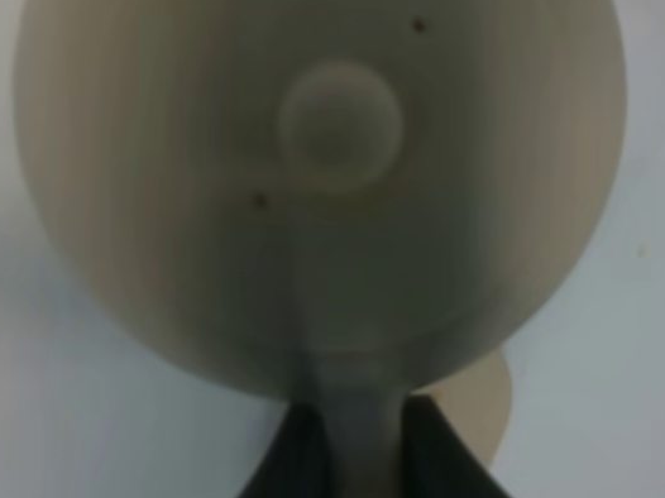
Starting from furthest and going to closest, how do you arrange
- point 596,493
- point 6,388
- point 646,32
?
point 596,493
point 646,32
point 6,388

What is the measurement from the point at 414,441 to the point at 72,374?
0.137 meters

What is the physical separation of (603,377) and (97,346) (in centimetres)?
25.0

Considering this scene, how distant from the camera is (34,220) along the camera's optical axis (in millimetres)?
189

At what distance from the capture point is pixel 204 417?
9.38 inches

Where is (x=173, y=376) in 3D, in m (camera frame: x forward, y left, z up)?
(0.225, 0.047, -0.038)

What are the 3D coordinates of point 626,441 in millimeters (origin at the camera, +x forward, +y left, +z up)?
(401, -152, -100)

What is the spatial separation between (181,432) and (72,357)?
0.153 ft

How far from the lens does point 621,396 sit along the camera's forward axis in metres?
0.380

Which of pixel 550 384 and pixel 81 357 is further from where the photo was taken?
pixel 550 384

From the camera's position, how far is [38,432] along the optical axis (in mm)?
210

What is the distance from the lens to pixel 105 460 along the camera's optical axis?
0.740ft

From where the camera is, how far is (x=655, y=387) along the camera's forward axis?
0.394 meters

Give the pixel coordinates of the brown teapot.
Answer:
(177, 162)

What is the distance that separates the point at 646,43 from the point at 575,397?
0.164 m

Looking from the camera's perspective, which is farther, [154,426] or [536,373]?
[536,373]

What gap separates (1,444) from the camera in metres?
0.205

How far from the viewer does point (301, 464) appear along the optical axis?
0.095 m
